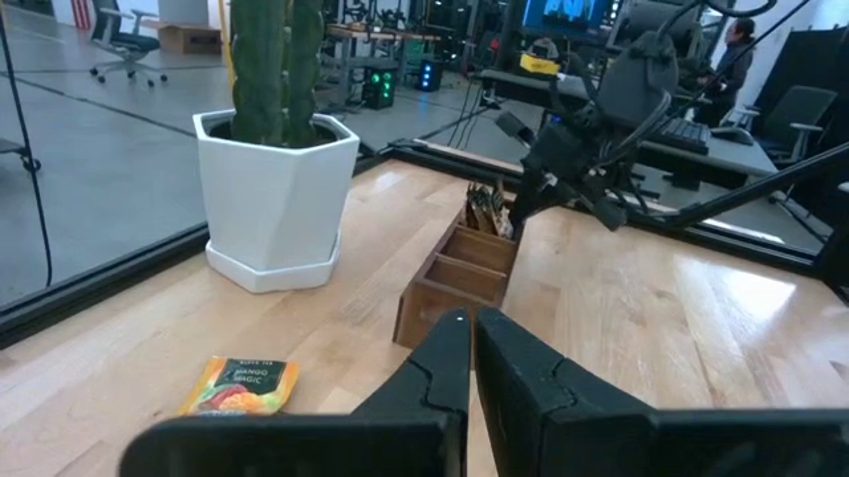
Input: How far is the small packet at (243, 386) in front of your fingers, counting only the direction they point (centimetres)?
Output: 14.1 cm
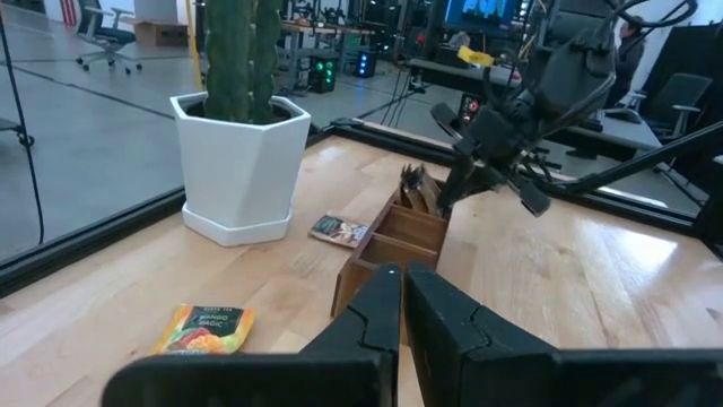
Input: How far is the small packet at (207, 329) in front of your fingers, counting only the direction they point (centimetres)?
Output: 14.1 cm
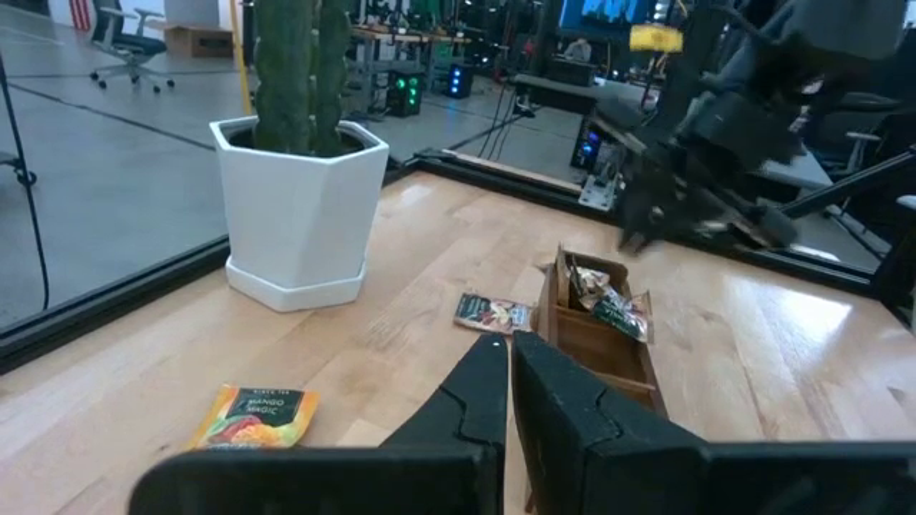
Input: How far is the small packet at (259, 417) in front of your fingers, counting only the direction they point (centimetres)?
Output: 13.7 cm
